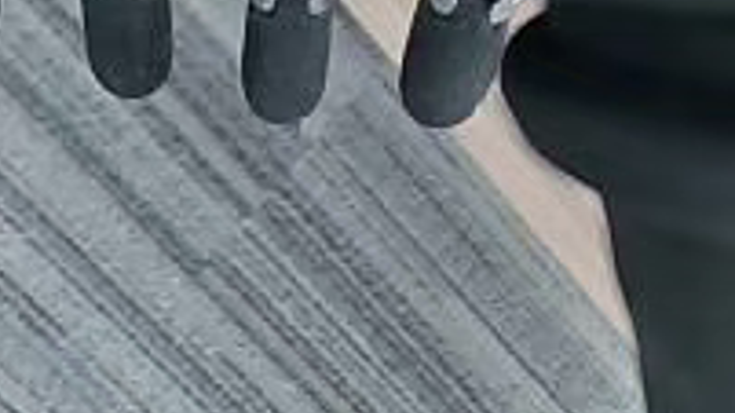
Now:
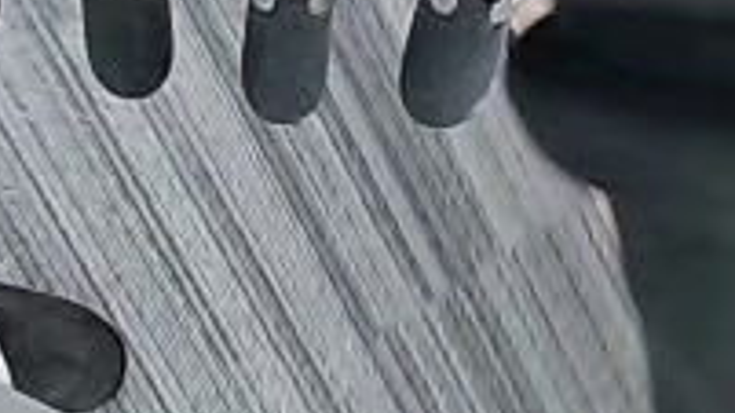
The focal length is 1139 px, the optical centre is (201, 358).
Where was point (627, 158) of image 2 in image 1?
on the gripper
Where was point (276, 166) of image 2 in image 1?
[47, 123]
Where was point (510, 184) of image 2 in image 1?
hidden
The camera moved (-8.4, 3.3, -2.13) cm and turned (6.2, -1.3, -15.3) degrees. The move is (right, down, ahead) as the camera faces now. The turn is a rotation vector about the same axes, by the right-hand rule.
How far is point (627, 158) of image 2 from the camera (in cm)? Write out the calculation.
Same point in image 1: it moves with the camera, so can't triangulate
Depth: about 6.2 cm
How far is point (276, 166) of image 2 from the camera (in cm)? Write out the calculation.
Same point in image 1: (47, 123)
Lens distortion: small
With the camera's turn undone = (47, 123) rotated by (-6.2, 1.3, 15.3) degrees = (125, 220)
Parallax in x = 125 - 276 = -151 px
Pixels from centre = 125 - 201 = -76 px
Depth = (focal length * move right - pixels from centre * move ahead) / parallax = (1139 * (-8.4) - (-76) * (-2.13)) / (-151) = (-9567.6 - 161.88) / (-151) = -9729.48 / (-151) = 64.4 cm
